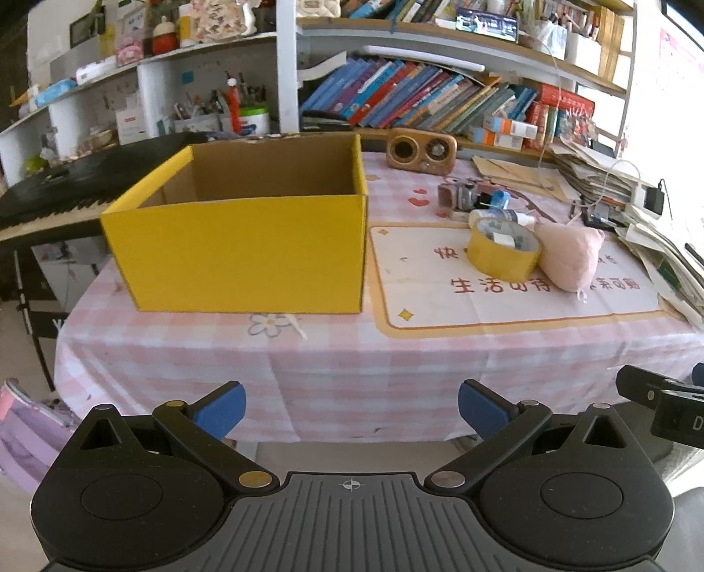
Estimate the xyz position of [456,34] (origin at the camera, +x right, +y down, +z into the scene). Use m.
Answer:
(0.233, -0.612, 0.532)

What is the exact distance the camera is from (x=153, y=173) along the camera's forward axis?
0.968ft

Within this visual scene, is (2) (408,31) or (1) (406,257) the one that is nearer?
(1) (406,257)

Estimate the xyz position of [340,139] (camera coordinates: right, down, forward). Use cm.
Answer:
(-1.7, -20.8, 38.1)

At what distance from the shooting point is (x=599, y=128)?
0.687 metres

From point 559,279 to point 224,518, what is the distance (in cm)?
39.2

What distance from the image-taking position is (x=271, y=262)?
0.261 m

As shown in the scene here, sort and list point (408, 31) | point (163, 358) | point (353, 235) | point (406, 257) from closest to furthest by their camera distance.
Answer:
point (353, 235) → point (163, 358) → point (406, 257) → point (408, 31)

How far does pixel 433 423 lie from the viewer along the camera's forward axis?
1.177 feet

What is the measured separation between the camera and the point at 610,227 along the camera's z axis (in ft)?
1.608

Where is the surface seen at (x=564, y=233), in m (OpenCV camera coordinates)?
(0.243, -0.081, 0.317)

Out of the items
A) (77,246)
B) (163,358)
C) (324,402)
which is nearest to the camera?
(163,358)

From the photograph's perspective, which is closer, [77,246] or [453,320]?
[453,320]

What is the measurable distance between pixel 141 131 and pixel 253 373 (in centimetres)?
85.2

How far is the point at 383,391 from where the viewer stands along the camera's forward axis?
12.13 inches

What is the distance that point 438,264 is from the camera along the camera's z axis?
0.369m

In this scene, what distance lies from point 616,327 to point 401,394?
0.274 metres

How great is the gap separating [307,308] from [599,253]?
470 mm

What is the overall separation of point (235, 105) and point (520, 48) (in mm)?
691

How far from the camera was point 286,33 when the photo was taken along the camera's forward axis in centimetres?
51.2

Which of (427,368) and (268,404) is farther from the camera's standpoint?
(268,404)

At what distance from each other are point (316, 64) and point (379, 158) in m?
0.277

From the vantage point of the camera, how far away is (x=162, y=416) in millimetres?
81
